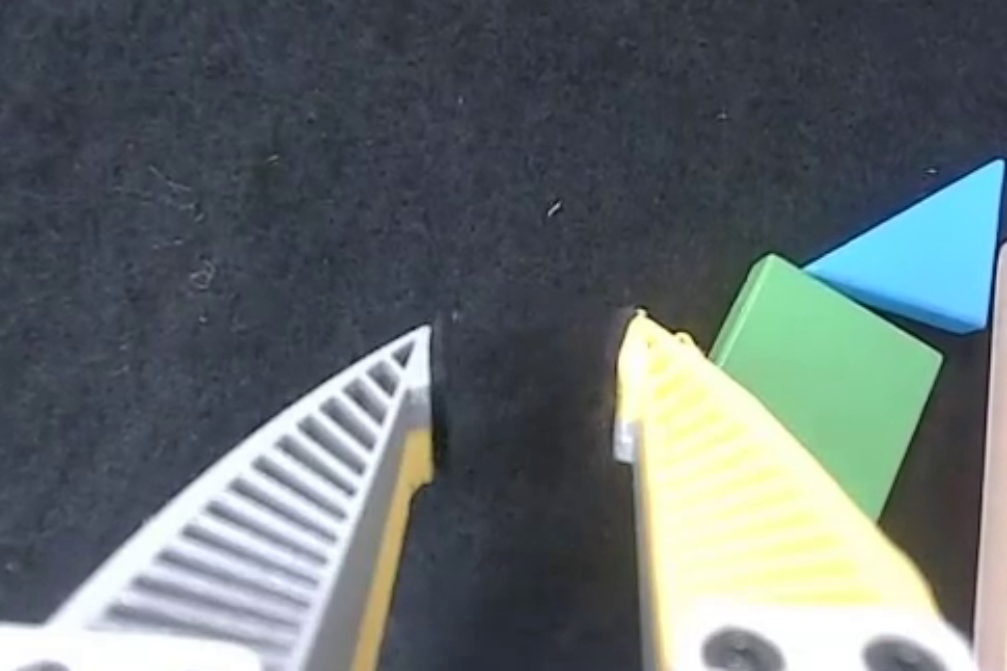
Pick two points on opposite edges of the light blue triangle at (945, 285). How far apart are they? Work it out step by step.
Actual size ≈ 2.4 cm
Edges: (902, 210), (971, 330)
Apparent size = √((971 - 902)² + (330 - 210)²) = 138 px
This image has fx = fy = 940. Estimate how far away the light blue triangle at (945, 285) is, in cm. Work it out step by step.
Distance = focal length · actual size / apparent size = 940 · 2.4 / 138 = 16.3 cm
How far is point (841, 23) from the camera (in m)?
0.193
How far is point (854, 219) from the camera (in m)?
0.180
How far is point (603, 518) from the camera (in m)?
0.157
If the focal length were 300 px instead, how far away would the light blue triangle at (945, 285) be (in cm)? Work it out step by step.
Distance = focal length · actual size / apparent size = 300 · 2.4 / 138 = 5.2 cm
